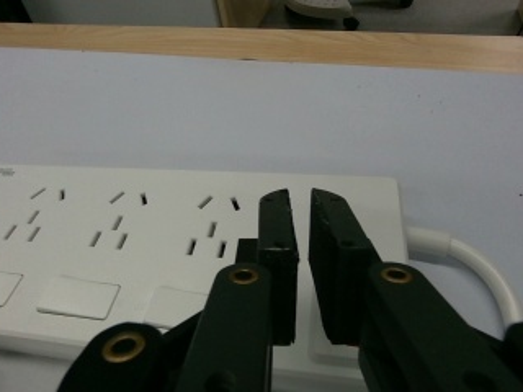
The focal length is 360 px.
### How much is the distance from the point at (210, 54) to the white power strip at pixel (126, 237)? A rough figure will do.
About 24 centimeters.

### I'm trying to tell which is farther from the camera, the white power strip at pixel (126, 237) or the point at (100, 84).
The point at (100, 84), I'd say.

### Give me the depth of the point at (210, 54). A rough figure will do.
34 centimeters from the camera.

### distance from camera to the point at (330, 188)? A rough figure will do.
Somewhere near 16 centimeters.

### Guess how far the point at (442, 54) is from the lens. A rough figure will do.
29 centimeters.

